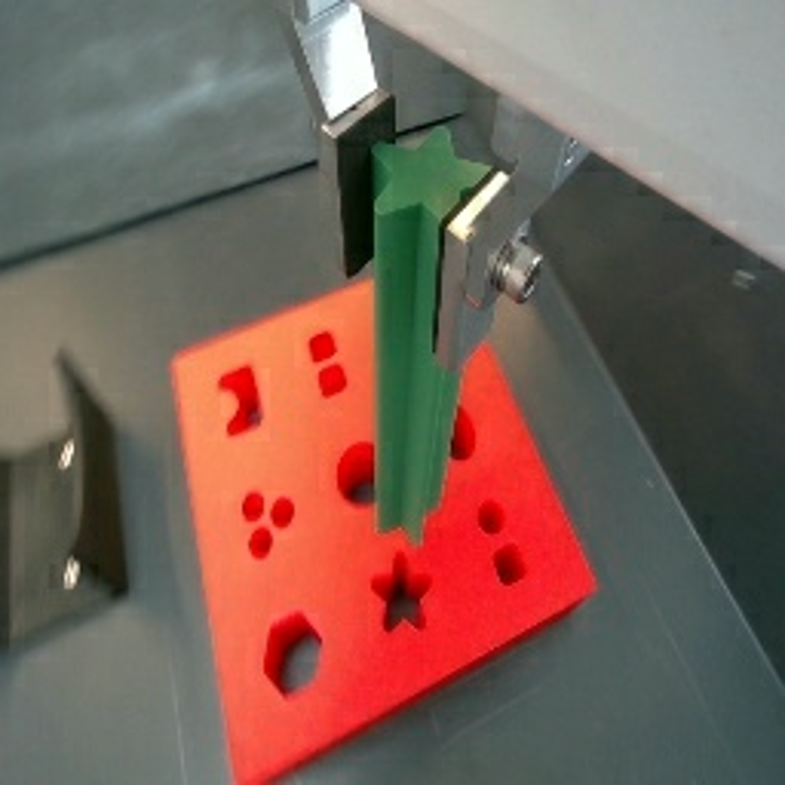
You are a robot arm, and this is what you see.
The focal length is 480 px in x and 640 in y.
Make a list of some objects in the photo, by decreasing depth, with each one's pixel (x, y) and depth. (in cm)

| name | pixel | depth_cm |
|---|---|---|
| black metal bracket | [62, 547] | 35.4 |
| red shape sorter board | [326, 624] | 29.0 |

